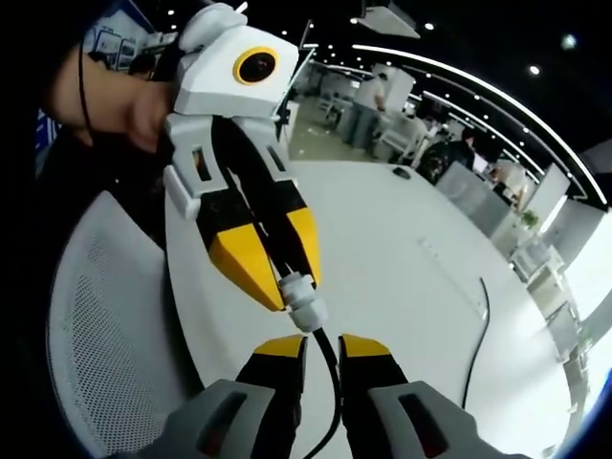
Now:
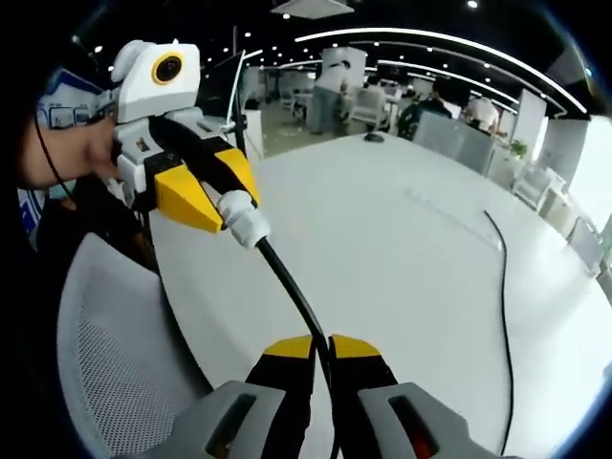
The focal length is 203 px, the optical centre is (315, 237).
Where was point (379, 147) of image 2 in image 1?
[405, 186]
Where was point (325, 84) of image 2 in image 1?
[367, 99]
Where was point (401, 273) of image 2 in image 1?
[395, 320]
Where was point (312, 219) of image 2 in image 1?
[329, 243]
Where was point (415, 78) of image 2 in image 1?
[452, 119]
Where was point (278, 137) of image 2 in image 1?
[305, 132]
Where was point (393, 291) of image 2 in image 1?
[384, 334]
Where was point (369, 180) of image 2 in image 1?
[389, 218]
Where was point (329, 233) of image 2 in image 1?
[342, 263]
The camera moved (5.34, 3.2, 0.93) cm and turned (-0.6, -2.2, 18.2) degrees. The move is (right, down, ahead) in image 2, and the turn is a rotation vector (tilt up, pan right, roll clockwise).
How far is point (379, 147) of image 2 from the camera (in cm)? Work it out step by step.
In image 1: (405, 186)
Lens distortion: too large to triangulate
Estimated depth ~ 78.8 cm
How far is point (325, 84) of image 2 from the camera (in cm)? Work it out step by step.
In image 1: (367, 99)
Lens distortion: too large to triangulate
Estimated depth ~ 257.8 cm
